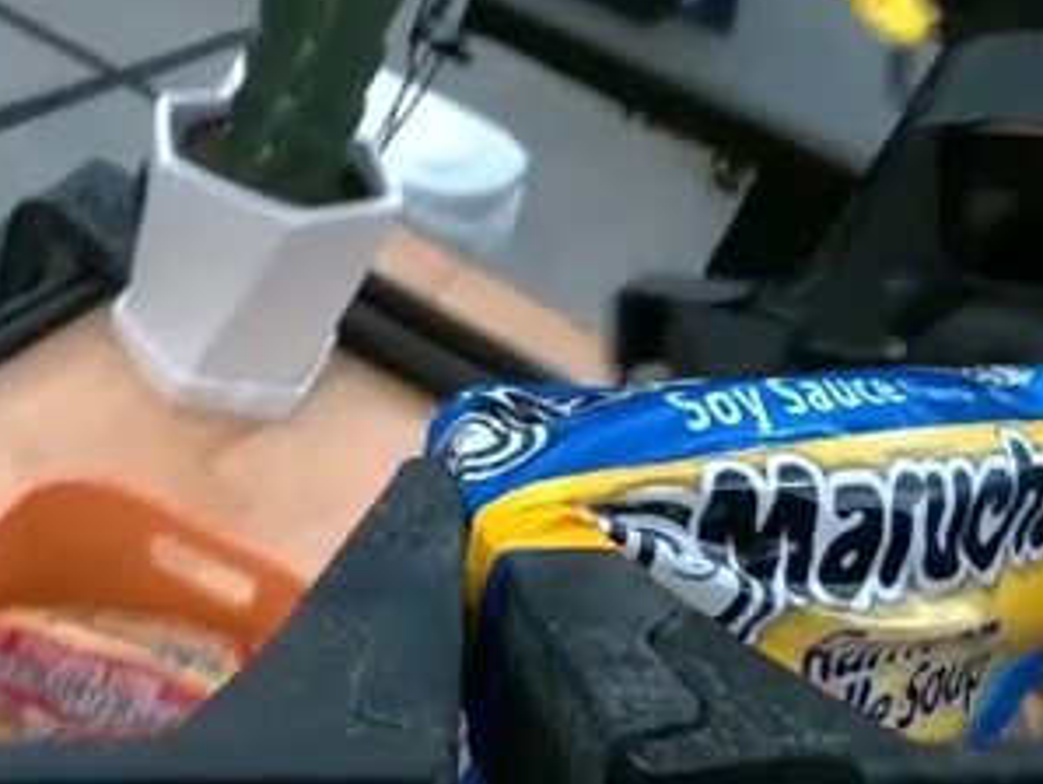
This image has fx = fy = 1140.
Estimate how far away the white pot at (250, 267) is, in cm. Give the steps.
Real size ~ 11.6 cm
Edge pixels: (141, 228), (349, 301)
Size in the image = sqrt((349 - 141)**2 + (301 - 228)**2) = 220 px
Distance from the camera = focal length * real size / size in the image = 1140 * 11.6 / 220 = 60.1 cm
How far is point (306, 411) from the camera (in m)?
0.66
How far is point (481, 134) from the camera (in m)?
1.61
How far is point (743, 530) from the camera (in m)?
0.11
